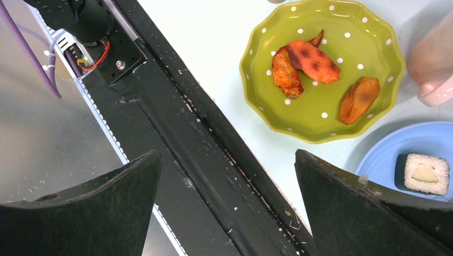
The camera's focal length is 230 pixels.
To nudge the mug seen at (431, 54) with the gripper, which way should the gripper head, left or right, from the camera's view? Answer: right
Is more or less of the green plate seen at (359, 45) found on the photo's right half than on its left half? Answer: more
